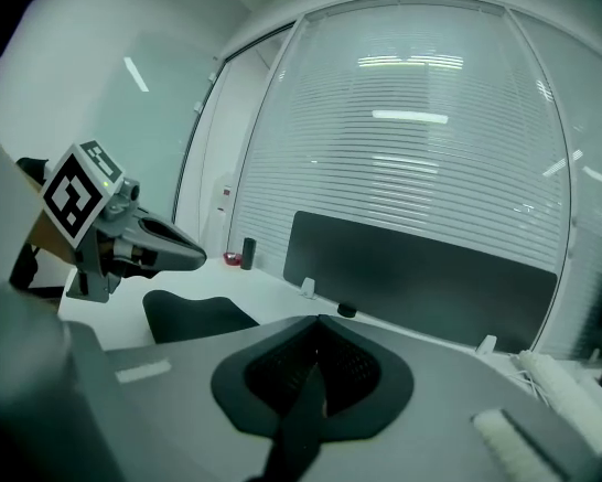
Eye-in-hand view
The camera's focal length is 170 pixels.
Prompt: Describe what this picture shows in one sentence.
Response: A wide-angle view from a gripper shows a white desk with a dark panel along its back, a second gripper carrying black-and-white square markers on the left, and a large window area with blinds behind.

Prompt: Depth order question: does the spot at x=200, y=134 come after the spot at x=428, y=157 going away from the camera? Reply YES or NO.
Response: YES

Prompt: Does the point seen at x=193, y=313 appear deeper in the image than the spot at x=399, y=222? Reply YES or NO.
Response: NO

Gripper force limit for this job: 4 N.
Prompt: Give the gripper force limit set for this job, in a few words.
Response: 4 N

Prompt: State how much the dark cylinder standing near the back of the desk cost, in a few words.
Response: Can't tell from the photo.

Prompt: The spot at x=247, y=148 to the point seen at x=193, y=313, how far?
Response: 71.1 cm

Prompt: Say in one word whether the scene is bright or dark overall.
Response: Bright

